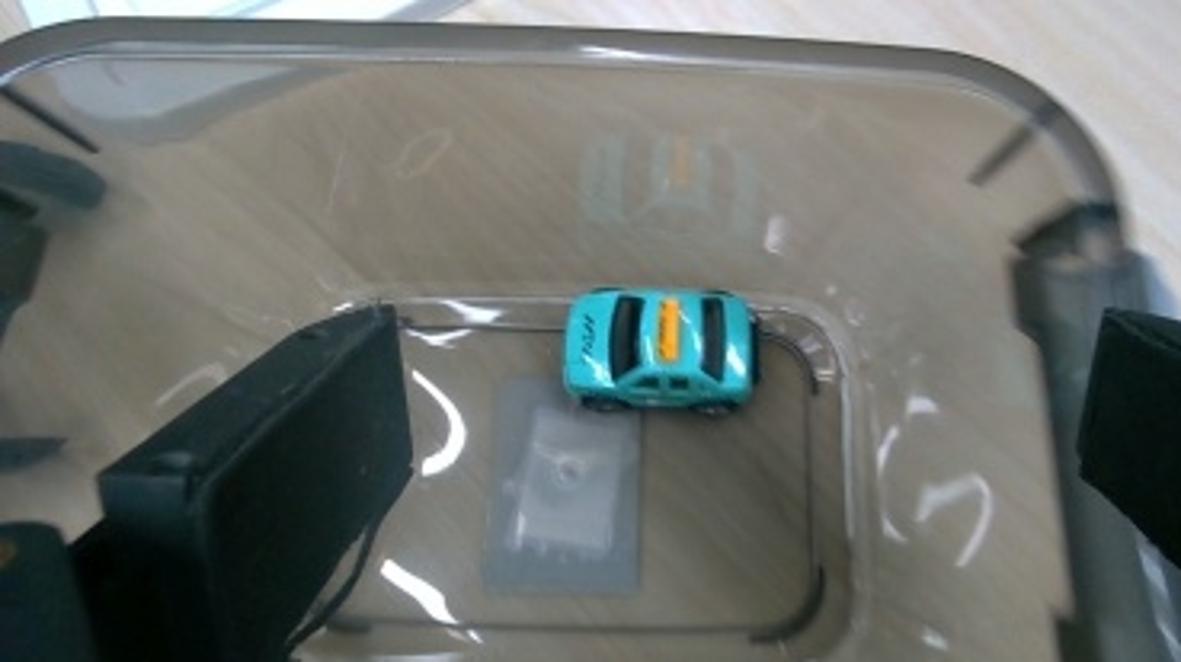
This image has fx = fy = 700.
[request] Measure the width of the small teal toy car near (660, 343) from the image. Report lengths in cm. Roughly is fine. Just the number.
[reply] 4
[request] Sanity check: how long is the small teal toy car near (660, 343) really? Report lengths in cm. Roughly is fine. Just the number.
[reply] 6
